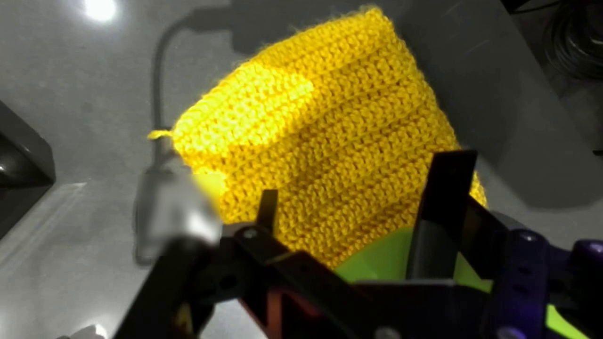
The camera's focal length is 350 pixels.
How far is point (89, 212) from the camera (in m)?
0.247
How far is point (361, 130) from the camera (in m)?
0.230
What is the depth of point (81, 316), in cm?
24.7
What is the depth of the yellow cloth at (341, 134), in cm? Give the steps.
True size: about 16.3 cm
Endpoints: (221, 216), (423, 79)
Size in pixels = sqrt((423 - 221)^2 + (216 - 79)^2) = 244 px
Depth = focal length * true size / size in pixels = 350 * 16.3 / 244 = 23.4 cm
